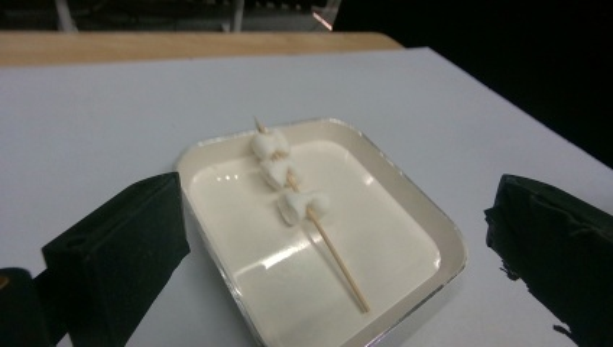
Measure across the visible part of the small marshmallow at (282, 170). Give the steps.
True size ≈ 2.1 cm
Edges: (265, 177), (295, 166)
Size in pixels = √((295 - 265)² + (177 - 166)²) = 32 px
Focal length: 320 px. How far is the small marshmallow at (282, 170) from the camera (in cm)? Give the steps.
Depth = focal length · true size / size in pixels = 320 · 2.1 / 32 = 21.0 cm
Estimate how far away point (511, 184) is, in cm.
7.9
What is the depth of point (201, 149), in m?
0.202
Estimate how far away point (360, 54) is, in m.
0.431
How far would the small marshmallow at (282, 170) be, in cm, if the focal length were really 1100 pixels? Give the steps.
Depth = focal length · true size / size in pixels = 1100 · 2.1 / 32 = 72.2 cm
